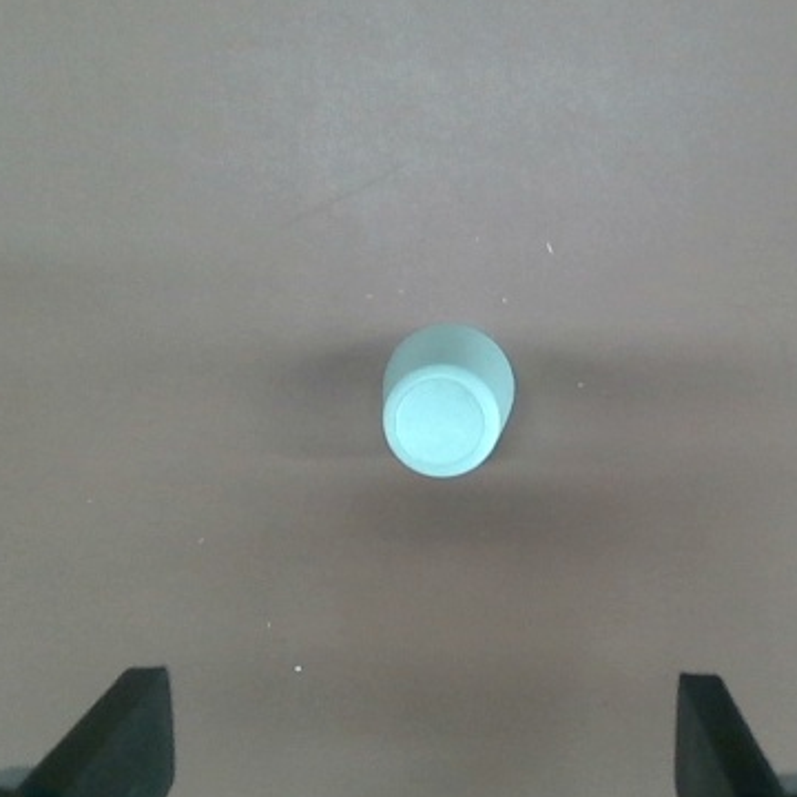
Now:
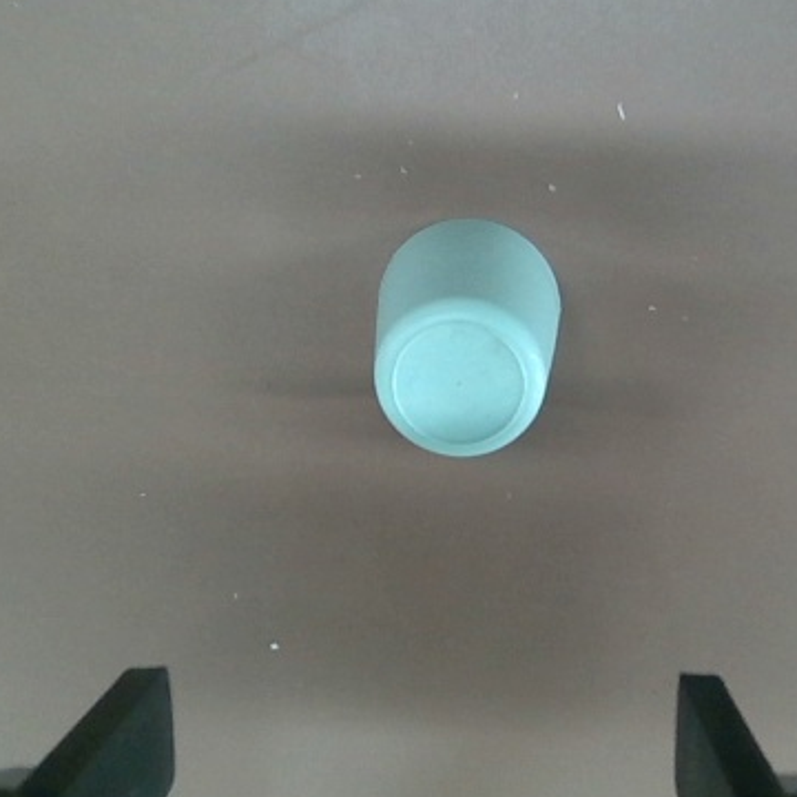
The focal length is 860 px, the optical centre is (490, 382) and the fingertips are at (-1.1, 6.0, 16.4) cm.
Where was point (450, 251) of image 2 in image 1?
[434, 339]
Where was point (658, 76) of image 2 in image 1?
[573, 224]
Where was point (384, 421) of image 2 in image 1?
[389, 460]
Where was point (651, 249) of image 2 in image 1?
[578, 342]
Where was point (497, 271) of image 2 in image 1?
[466, 349]
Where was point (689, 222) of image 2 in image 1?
[603, 323]
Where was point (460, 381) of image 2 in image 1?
[441, 421]
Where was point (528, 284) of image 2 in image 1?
[487, 359]
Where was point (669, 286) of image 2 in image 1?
[592, 369]
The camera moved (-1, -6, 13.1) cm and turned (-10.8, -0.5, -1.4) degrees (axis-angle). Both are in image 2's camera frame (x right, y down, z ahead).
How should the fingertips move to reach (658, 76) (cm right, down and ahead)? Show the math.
Same point in image 1: (573, 224)
Lens distortion: small
With the camera's turn undone = (573, 224) rotated by (10.8, 0.5, 1.4) degrees = (591, 50)
Parallax in x = 591 - 658 = -67 px
Pixels from centre = 591 - 490 = 101 px
Depth = (focal length * move right - pixels from centre * move ahead) / parallax = (860 * (-1) - 101 * 13.1) / (-67) = (-860 - 1323.1) / (-67) = -2183.1 / (-67) = 32.6 cm
Right of the camera = (x - centre x) * depth / focal length = (658 - 490) * 32.6 / 860 = 6.4 cm
Down from the camera = (y - centre y) * depth / focal length = (76 - 382) * 32.6 / 860 = -11.6 cm
From the fingertips = (right, down, depth) - fingertips = (6.4, -11.6, 32.6) - (-1.1, 6.0, 16.4) = (7.5, -17.6, 16.2) cm
Would the fingertips close on that exact spot? no
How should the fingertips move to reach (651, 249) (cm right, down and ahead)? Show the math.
Same point in image 1: (578, 342)
Lens distortion: small
With the camera's turn undone = (578, 342) rotated by (10.8, 0.5, 1.4) degrees = (591, 178)
Parallax in y = 178 - 249 = -71 px
Pixels from centre = 178 - 382 = -204 px
Depth = (focal length * move down - pixels from centre * move ahead) / parallax = (860 * (-6) - (-204) * 13.1) / (-71) = (-5160 - (-2672.4)) / (-71) = -2487.6 / (-71) = 35.0 cm
Right of the camera = (x - centre x) * depth / focal length = (651 - 490) * 35.0 / 860 = 6.6 cm
Down from the camera = (y - centre y) * depth / focal length = (249 - 382) * 35.0 / 860 = -5.4 cm
From the fingertips = (right, down, depth) - fingertips = (6.6, -5.4, 35.0) - (-1.1, 6.0, 16.4) = (7.7, -11.4, 18.6) cm
Would the fingertips close on that exact spot? no
